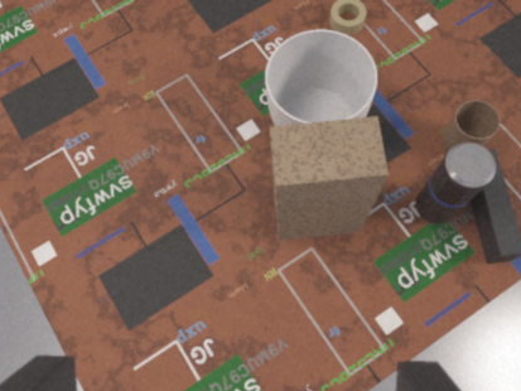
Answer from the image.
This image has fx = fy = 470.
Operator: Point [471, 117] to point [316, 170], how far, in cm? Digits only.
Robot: 31
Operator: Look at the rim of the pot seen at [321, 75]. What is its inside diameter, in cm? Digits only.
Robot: 13
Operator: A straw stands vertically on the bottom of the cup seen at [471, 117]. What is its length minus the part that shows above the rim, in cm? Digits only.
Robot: 6
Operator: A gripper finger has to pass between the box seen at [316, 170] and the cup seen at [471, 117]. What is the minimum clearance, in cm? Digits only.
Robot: 14
